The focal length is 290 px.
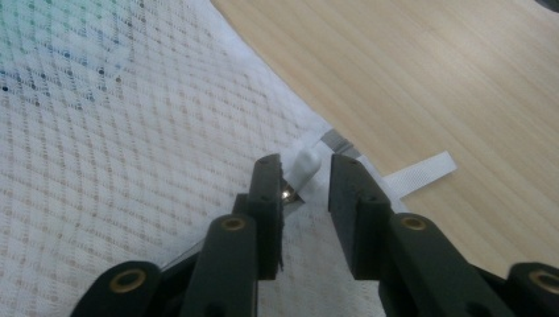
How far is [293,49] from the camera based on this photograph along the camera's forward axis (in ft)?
0.528

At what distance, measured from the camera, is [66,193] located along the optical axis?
0.413ft

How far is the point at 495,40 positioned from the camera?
0.171 m

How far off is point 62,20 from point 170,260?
126 millimetres

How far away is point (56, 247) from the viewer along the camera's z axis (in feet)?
0.388

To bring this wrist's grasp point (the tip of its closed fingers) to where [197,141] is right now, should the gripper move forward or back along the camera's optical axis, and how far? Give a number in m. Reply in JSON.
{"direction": "forward", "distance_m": 0.024}

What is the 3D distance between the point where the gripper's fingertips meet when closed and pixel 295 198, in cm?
1.9

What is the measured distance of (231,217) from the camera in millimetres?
73

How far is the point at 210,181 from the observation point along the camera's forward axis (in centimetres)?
13.1

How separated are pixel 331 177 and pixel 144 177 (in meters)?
0.086

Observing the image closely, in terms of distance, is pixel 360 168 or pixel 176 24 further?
pixel 176 24

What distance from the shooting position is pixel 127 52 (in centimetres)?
14.5

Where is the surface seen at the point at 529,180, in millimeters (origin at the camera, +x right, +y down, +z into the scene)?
(125, 11, 142)

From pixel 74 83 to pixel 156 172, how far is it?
6.2 centimetres

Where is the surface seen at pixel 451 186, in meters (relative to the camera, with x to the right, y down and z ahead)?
(0.084, 0.014, 0.139)

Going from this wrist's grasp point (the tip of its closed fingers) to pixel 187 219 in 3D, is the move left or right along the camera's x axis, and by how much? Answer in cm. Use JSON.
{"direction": "left", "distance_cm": 4.8}

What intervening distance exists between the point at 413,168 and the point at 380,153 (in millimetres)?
17

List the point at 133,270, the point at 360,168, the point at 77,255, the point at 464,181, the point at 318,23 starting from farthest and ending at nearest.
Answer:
1. the point at 318,23
2. the point at 464,181
3. the point at 77,255
4. the point at 360,168
5. the point at 133,270

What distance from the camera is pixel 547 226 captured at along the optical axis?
135mm

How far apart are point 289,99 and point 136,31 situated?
0.283 ft

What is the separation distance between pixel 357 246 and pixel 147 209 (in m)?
0.094

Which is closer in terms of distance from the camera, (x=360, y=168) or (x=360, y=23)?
(x=360, y=168)

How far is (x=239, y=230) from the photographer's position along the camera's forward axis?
2.66 inches

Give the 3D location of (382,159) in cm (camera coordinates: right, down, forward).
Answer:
(5.1, 0.0, 14.2)

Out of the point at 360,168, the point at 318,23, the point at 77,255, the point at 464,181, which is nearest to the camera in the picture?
the point at 360,168

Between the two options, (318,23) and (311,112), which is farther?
(318,23)

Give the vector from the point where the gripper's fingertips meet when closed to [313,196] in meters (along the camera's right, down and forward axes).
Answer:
(0.006, 0.010, 0.013)
